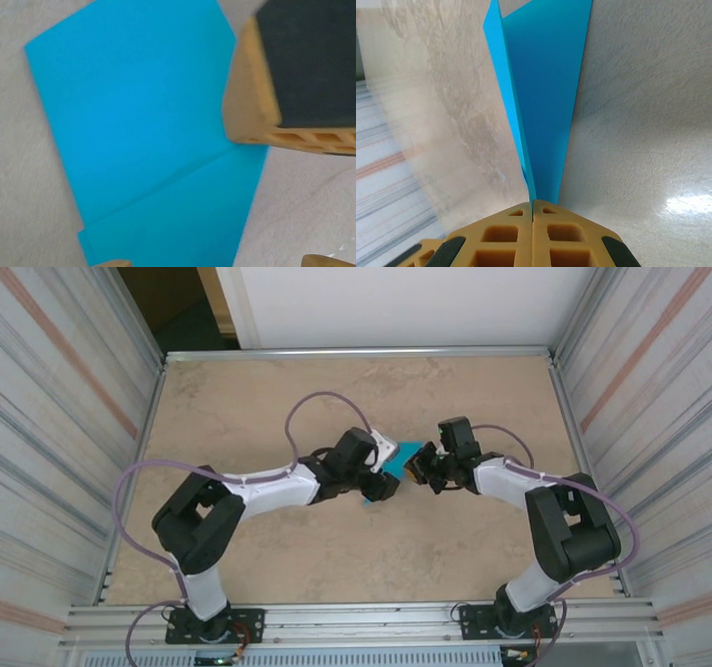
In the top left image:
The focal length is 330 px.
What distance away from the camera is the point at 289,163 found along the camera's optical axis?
178 mm

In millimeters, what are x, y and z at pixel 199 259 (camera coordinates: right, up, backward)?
(9, -53, -136)

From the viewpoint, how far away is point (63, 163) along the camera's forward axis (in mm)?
168

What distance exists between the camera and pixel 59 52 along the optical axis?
0.599ft

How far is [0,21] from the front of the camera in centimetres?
19.3

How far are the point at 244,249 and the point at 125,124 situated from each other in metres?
0.085

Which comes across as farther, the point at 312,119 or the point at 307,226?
the point at 307,226

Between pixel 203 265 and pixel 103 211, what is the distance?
0.177ft

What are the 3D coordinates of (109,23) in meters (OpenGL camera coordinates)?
(-0.035, 0.057, -0.179)

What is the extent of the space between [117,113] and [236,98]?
0.247 ft

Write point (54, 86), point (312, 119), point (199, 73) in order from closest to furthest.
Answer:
1. point (312, 119)
2. point (199, 73)
3. point (54, 86)

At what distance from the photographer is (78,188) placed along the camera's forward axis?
163mm

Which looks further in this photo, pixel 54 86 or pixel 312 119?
pixel 54 86

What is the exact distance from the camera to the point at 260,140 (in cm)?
10.5

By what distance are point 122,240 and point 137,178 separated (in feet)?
0.094

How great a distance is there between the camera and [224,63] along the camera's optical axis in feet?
0.496

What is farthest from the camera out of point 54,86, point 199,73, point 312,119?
point 54,86

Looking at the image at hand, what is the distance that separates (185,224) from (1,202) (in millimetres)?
87

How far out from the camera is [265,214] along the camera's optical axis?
0.167 m

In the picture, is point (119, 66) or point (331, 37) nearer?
point (331, 37)

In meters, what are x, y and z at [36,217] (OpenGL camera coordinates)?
(-0.065, -0.039, -0.159)

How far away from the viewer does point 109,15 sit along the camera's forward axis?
0.592 feet

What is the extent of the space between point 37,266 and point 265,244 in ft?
0.354
